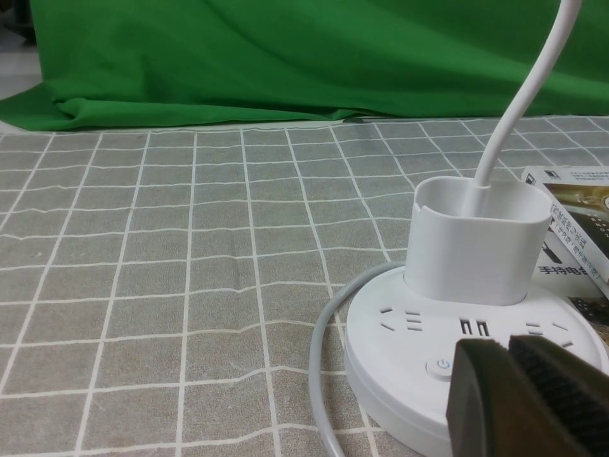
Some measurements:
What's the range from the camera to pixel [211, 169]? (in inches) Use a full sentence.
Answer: Seen from the camera, pixel [211, 169] lies at a depth of 21.0in.
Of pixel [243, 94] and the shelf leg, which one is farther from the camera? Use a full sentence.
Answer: I'd need a view that shows the shelf leg, and this one doesn't.
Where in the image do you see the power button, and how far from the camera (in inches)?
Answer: [440, 365], 11.5in
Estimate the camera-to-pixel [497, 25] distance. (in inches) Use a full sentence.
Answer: Seen from the camera, pixel [497, 25] lies at a depth of 23.6in.
